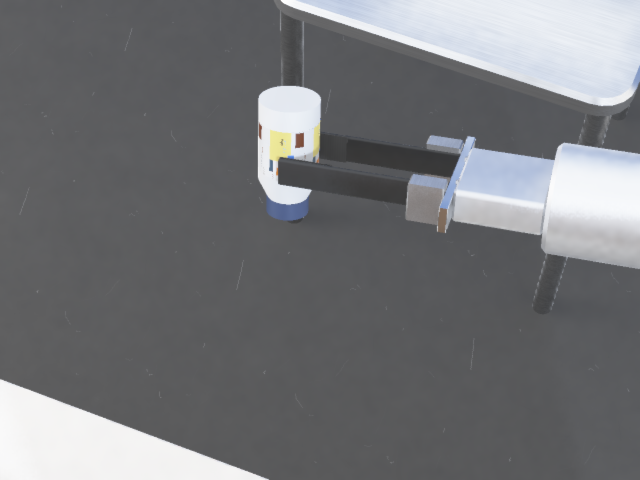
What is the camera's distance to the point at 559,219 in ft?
2.695

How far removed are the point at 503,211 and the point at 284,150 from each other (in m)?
0.154

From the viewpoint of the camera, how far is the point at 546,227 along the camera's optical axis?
32.57 inches

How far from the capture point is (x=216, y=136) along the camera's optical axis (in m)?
1.957

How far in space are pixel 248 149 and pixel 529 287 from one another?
47.2cm

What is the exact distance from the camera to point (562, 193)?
0.818 metres

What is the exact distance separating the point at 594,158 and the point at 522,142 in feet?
3.744

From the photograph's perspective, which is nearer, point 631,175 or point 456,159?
point 631,175

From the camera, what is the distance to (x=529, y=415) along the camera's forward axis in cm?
169.9

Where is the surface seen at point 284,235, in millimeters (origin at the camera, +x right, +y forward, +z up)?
(-51, 1856, 7)

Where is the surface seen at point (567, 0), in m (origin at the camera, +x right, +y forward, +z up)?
(0.287, 1.489, 0.278)

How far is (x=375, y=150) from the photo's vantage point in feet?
2.952

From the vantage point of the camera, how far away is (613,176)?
816 millimetres

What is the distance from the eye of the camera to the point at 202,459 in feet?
3.299

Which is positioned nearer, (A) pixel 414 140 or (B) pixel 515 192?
(B) pixel 515 192

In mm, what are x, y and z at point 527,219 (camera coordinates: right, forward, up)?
(135, 831, 13)

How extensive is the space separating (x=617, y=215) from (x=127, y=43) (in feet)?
4.524

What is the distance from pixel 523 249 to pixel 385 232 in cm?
20.0

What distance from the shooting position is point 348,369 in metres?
1.735

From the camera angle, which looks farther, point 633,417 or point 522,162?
point 633,417

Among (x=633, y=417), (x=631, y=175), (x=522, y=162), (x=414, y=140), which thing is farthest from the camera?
(x=414, y=140)

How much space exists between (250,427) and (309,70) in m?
0.626

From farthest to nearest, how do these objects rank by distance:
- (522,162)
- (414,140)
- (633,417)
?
(414,140)
(633,417)
(522,162)
